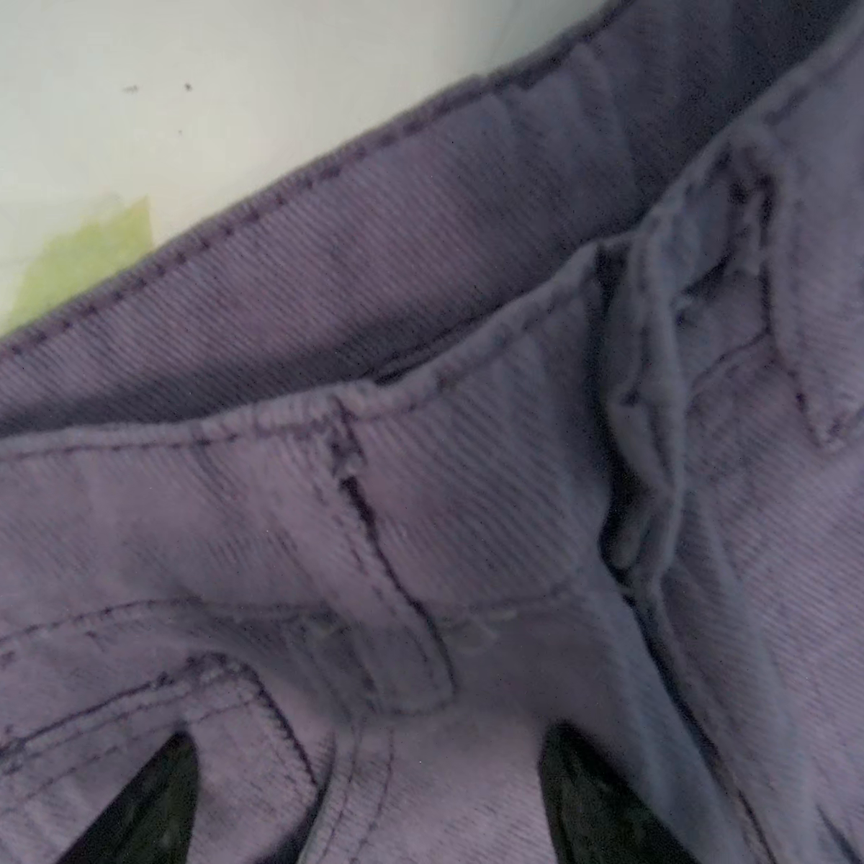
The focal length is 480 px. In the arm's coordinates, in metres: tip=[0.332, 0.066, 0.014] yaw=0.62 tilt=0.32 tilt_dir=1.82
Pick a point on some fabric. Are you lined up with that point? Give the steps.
Fabric: pixel (715, 358)
Going straight down, the gripper lands at: (365, 748)
Offset right in the picture ≈ 0.060 m
Offset up in the picture ≈ 0.069 m
Picture right, in the arm's axes = (cos(yaw), sin(yaw)) = (cos(0.62), sin(0.62)) = (0.814, 0.581)
Picture up, in the arm's axes = (-sin(yaw), cos(yaw)) = (-0.581, 0.814)
Move = offset right × picture right + offset up × picture up = 0.060 × (0.814, 0.581) + 0.069 × (-0.581, 0.814) = (0.009, 0.091) m
Goal = tip + move = (0.332, 0.066) + (0.009, 0.091) = (0.341, 0.157) m
Distance to move = √(0.009² + 0.091²) = 0.091 m
Lined up (within 0.02 m)? 0.091 ≥ 0.02, so no
